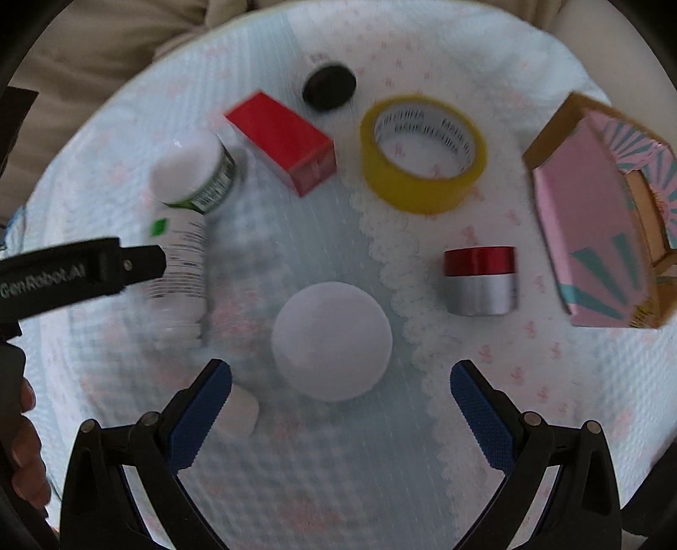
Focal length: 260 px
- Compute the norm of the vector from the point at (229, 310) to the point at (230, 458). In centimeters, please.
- 12.4 centimeters
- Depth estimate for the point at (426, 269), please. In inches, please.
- 6.9 inches
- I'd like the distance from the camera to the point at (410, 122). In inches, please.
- 7.0 inches
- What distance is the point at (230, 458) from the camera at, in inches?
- 6.5 inches
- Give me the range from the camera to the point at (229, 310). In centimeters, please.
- 18.3 centimeters
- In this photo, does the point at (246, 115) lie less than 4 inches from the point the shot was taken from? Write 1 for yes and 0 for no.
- 0
